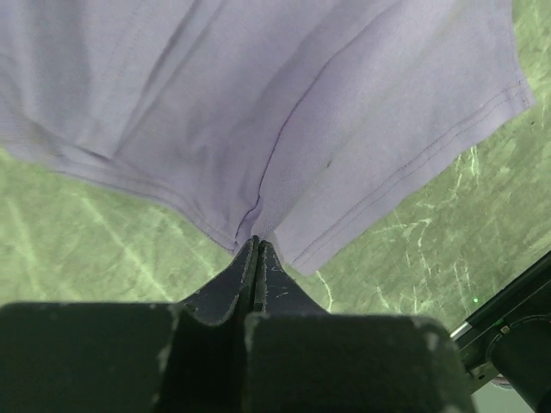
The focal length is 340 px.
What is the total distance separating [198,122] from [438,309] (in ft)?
0.832

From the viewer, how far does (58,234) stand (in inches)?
8.15

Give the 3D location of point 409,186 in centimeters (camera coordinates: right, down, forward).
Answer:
(9.3, -1.5, 23.2)

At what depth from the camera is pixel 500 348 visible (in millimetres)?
292

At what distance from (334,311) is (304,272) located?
0.050 meters

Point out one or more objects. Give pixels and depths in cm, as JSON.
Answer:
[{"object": "lavender cloth", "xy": [255, 225], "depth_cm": 21.9}]

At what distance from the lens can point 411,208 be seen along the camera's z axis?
241 mm

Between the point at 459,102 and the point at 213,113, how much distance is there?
6.04 inches

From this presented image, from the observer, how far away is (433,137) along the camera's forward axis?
0.716 feet

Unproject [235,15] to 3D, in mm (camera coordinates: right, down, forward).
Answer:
(-20, -98, 169)

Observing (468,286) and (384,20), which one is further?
(468,286)

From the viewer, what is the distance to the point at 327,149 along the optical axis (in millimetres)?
204

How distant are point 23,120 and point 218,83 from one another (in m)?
0.100

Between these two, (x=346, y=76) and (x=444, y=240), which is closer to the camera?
(x=346, y=76)

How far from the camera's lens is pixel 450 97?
8.22 inches

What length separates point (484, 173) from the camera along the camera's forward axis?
0.783 feet

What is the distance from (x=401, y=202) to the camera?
0.779ft

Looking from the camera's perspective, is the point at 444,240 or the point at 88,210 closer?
the point at 88,210
